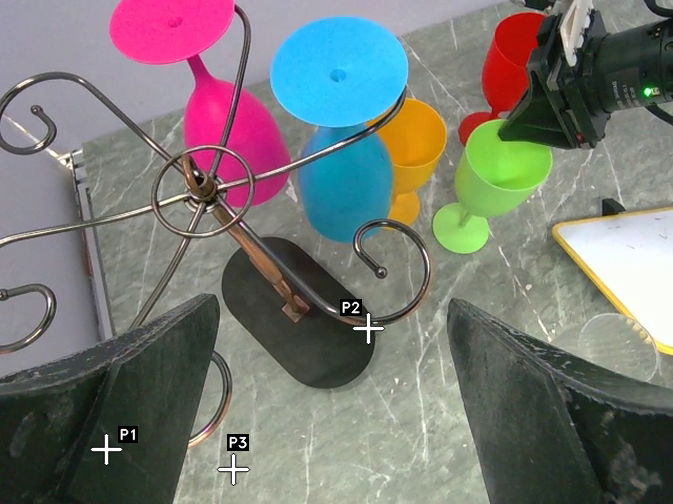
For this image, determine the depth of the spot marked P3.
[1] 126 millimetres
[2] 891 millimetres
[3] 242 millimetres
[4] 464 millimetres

4

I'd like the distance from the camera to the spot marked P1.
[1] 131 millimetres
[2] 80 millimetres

2

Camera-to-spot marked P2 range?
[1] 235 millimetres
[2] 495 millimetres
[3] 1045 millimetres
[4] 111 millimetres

2

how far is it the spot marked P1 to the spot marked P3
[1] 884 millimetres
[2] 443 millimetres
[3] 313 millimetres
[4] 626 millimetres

2

